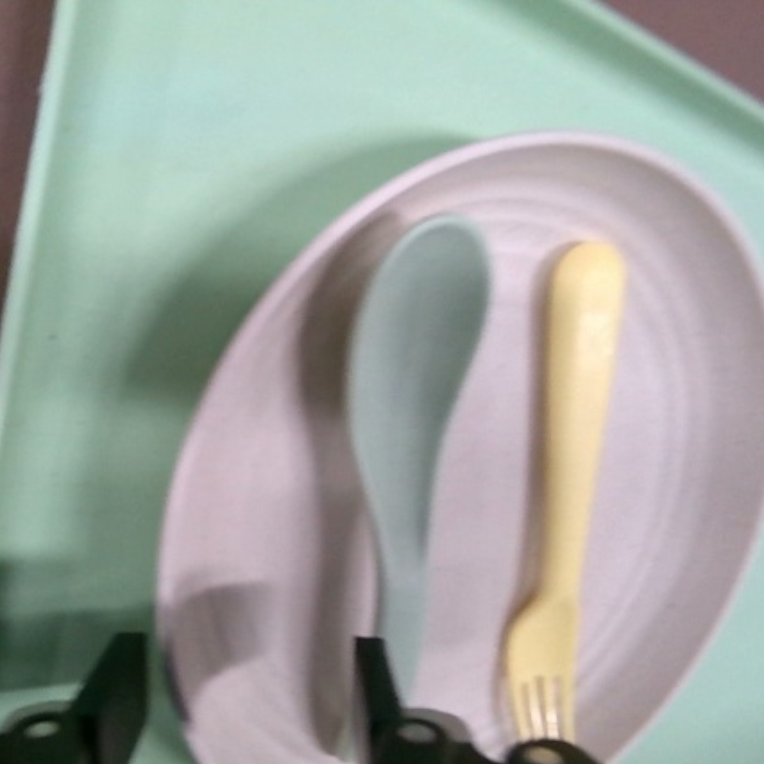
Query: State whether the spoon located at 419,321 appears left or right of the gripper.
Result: right
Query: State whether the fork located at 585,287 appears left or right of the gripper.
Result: right
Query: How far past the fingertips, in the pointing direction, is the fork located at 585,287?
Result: 3.0 centimetres
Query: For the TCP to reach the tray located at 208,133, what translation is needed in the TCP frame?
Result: 0.7 centimetres left, 12.7 centimetres up, 0.8 centimetres back
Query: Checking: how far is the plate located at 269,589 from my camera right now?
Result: 17.1 centimetres
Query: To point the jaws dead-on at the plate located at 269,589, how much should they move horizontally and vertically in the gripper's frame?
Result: 0.5 centimetres right, 2.4 centimetres up
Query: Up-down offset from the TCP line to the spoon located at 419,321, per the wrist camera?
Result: 8.9 centimetres up
